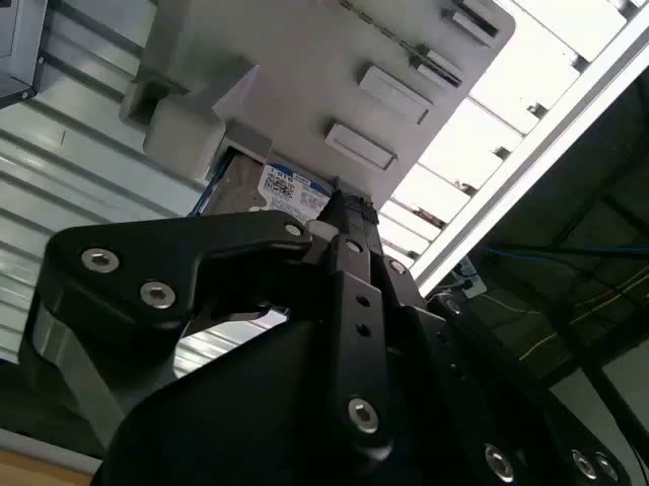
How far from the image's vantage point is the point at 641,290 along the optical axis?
133.4 cm

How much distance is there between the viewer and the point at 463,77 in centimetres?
29.0

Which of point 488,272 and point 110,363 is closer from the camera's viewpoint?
point 110,363

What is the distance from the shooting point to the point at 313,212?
0.279 metres

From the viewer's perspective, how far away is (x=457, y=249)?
0.381 meters

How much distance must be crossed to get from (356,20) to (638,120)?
3.935 ft

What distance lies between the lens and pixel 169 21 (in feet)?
0.903

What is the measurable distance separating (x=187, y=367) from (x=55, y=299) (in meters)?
0.451

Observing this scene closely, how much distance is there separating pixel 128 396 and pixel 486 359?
8.2 centimetres

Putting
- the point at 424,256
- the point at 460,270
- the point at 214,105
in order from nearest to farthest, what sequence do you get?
the point at 214,105 → the point at 424,256 → the point at 460,270

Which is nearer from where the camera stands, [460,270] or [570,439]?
[570,439]

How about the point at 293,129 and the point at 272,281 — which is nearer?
the point at 272,281

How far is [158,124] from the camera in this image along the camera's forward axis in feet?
0.573

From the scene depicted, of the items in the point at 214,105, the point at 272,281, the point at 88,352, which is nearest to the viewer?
the point at 88,352

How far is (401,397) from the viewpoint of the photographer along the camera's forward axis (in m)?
0.081

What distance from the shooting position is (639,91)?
1061 millimetres

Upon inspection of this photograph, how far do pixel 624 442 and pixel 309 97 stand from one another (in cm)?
153.8

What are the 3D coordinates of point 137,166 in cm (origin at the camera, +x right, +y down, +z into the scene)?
(-15.8, -6.4, 34.2)

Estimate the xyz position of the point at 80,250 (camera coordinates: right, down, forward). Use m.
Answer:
(-0.043, 0.002, 0.071)

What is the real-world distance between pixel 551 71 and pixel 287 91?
0.642 ft

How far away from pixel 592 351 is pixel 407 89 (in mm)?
1312

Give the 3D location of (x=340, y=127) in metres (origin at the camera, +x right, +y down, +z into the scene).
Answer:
(0.013, -0.086, 0.304)

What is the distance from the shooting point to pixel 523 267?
1364mm
